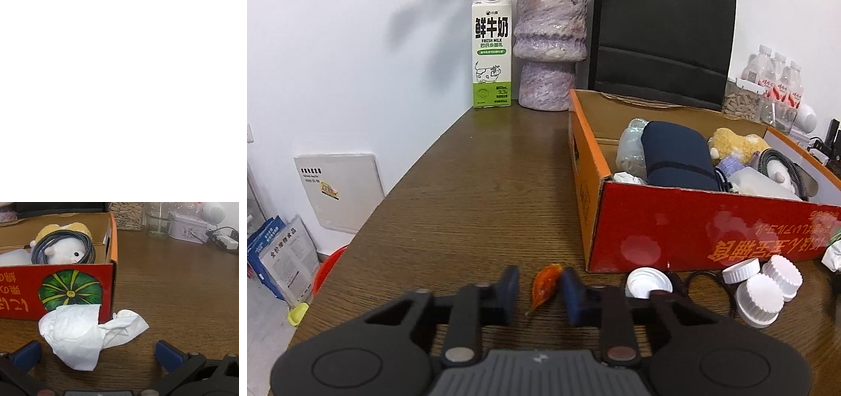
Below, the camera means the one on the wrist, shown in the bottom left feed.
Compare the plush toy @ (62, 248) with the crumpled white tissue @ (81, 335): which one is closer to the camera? Pretty sure it's the crumpled white tissue.
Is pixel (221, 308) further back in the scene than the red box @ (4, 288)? Yes.
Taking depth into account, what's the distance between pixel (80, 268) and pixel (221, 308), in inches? Just about 7.8in.
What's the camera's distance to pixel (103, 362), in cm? I'd estimate 14.6cm.
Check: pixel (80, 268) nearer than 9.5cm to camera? No.
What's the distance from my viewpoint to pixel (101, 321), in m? Maybe 0.172m.
